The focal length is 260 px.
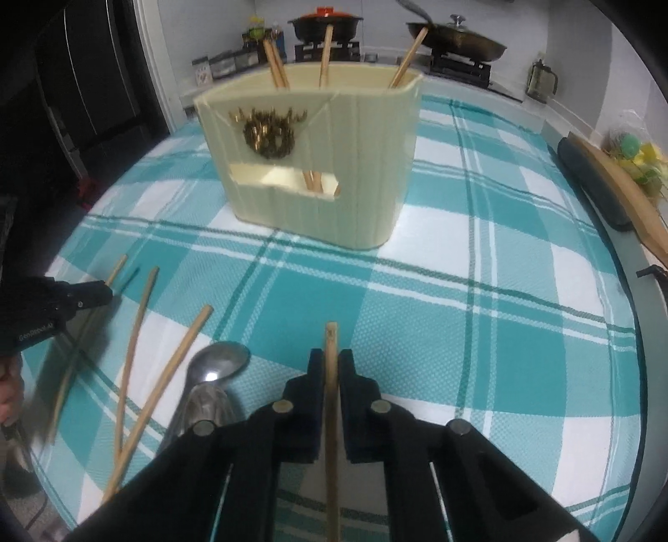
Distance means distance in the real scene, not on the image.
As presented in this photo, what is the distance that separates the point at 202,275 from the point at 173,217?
0.114 meters

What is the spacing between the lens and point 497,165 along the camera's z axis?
27.5 centimetres

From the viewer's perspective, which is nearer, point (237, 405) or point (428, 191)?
point (237, 405)

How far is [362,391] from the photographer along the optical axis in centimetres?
8.0

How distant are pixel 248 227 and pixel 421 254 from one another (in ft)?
0.509

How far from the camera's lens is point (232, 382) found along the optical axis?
150 millimetres

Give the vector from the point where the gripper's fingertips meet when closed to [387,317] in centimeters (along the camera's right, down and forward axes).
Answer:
(3.8, -1.7, 4.0)

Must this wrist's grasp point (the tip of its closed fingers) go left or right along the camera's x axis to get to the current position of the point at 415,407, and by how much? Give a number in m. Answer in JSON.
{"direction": "right", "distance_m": 0.050}

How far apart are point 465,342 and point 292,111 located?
0.180 metres

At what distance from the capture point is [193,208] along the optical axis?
254 millimetres

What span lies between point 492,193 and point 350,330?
0.234 metres

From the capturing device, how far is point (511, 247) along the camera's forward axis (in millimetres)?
194

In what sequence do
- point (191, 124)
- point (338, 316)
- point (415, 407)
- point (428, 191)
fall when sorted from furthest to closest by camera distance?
1. point (191, 124)
2. point (428, 191)
3. point (338, 316)
4. point (415, 407)

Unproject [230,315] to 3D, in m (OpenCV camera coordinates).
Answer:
(-0.072, 0.020, 0.176)

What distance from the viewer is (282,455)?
6.1 centimetres

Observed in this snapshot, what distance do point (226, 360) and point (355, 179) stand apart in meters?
0.136

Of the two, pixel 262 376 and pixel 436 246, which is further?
pixel 436 246

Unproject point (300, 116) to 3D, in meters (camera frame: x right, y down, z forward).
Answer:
(-0.016, -0.096, 0.119)

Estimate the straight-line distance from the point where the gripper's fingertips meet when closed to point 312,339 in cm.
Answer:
3.7

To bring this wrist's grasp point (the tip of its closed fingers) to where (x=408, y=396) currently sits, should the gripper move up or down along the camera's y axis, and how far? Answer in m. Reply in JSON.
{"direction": "down", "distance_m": 0.029}

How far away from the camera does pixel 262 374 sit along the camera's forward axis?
5.99 inches

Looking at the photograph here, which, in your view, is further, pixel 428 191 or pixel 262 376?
pixel 428 191

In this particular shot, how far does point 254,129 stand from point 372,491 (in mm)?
228

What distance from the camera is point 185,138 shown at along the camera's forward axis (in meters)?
0.406

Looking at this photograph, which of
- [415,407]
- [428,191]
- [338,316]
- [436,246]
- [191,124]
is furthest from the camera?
[191,124]

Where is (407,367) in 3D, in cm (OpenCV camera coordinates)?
(4.8, 4.9, 14.9)

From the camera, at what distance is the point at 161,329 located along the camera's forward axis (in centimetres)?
17.2
